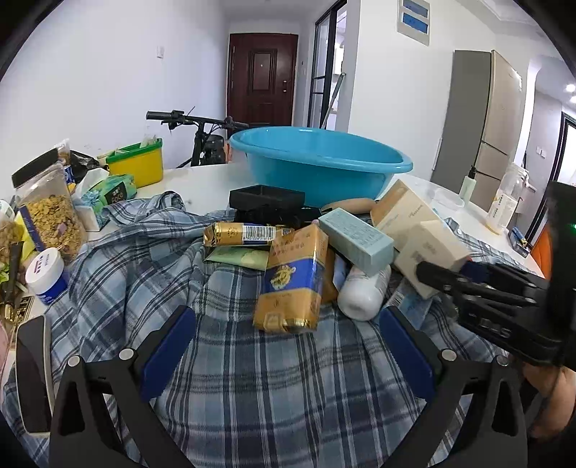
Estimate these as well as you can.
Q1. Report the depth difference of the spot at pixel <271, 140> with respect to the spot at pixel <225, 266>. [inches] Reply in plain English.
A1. Taking the spot at pixel <225, 266> as the reference, the spot at pixel <271, 140> is farther away by 10.1in.

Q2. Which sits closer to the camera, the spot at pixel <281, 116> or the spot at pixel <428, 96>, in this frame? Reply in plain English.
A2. Looking at the spot at pixel <281, 116> and the spot at pixel <428, 96>, what sits nearer the lens is the spot at pixel <428, 96>.

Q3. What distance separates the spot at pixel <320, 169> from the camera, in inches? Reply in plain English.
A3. The camera depth at the spot at pixel <320, 169> is 10.9in.

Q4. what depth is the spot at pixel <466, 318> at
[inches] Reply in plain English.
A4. Seen from the camera, the spot at pixel <466, 318> lies at a depth of 3.8in.

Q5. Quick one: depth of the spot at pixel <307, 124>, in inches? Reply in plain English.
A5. The spot at pixel <307, 124> is at a depth of 115.5in.

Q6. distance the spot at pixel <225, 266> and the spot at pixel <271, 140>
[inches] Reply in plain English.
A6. The Euclidean distance from the spot at pixel <225, 266> to the spot at pixel <271, 140> measures 14.6in.

